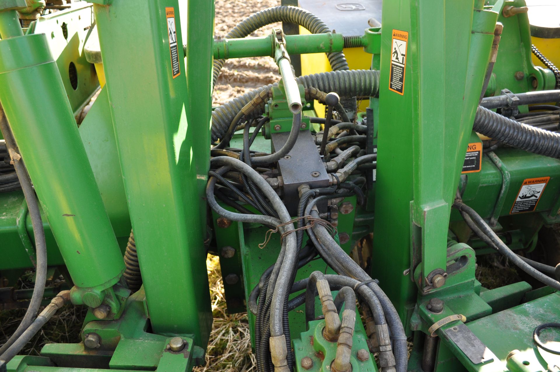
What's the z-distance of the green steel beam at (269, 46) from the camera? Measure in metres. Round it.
1.87 metres
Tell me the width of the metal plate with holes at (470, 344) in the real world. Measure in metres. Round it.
0.04 metres
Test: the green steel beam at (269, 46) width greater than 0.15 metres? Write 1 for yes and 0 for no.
0
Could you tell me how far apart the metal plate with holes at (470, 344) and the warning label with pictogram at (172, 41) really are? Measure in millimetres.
846 millimetres
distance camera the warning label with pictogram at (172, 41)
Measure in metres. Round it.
1.36 metres
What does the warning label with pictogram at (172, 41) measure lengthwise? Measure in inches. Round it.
5 inches
